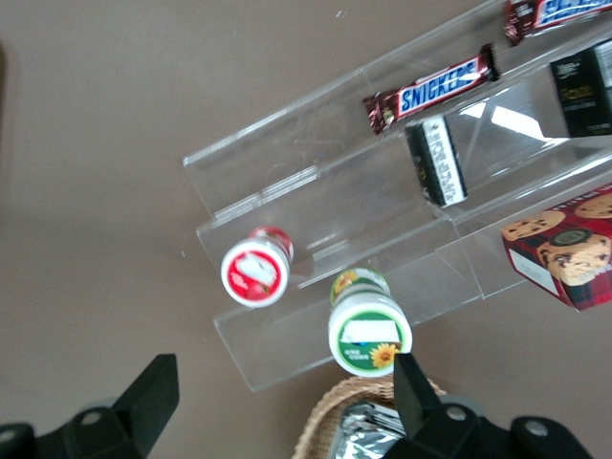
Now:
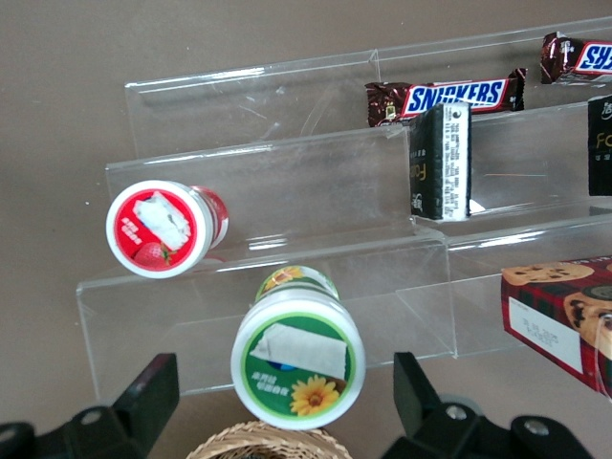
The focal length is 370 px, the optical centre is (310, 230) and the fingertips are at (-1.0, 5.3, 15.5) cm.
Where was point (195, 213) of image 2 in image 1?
[275, 258]
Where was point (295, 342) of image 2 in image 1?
[363, 328]
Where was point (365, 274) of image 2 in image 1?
[401, 260]
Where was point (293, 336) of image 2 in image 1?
[361, 325]
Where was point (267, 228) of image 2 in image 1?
[321, 239]
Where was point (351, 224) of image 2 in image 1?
[382, 218]
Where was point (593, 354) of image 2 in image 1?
[559, 283]
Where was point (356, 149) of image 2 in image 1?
[369, 163]
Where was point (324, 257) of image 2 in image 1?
[368, 257]
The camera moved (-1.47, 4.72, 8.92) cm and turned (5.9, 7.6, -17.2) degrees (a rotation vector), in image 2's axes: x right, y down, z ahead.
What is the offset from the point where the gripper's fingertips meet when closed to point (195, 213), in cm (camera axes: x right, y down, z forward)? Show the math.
In image 1: (275, 258)
Lens distortion: small
Corrected for the turn = (275, 258) rotated by (-5.9, -7.6, 17.2) degrees = (212, 278)
Parallax in y = 278 - 213 = 65 px
Pixels from centre = 278 - 230 = 48 px
Depth = (focal length * move down - pixels from centre * move ahead) / parallax = (370 * 4.72 - 48 * 8.92) / 65 = (1746.4 - 428.16) / 65 = 1318.24 / 65 = 20.3 cm
Right of the camera = (x - centre x) * depth / focal length = (195 - 310) * 20.3 / 370 = -6.3 cm
Down from the camera = (y - centre y) * depth / focal length = (213 - 230) * 20.3 / 370 = -0.9 cm
From the fingertips = (right, down, depth) - fingertips = (-6.3, -0.9, 20.3) - (-1.0, 5.3, 15.5) = (-5.3, -6.2, 4.8) cm
Would closing now pinch that exact spot? no
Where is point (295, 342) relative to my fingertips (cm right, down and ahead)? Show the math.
In image 1: (363, 328)
Lens distortion: small
Corrected for the turn = (363, 328) rotated by (-5.9, -7.6, 17.2) degrees = (277, 373)
Parallax in y = 373 - 342 = 31 px
Pixels from centre = 373 - 230 = 143 px
Depth = (focal length * move down - pixels from centre * move ahead) / parallax = (370 * 4.72 - 143 * 8.92) / 31 = (1746.4 - 1275.56) / 31 = 470.84 / 31 = 15.2 cm
Right of the camera = (x - centre x) * depth / focal length = (295 - 310) * 15.2 / 370 = -0.6 cm
Down from the camera = (y - centre y) * depth / focal length = (342 - 230) * 15.2 / 370 = 4.6 cm
From the fingertips = (right, down, depth) - fingertips = (-0.6, 4.6, 15.2) - (-1.0, 5.3, 15.5) = (0.4, -0.7, -0.3) cm
Would closing now pinch that exact spot? yes
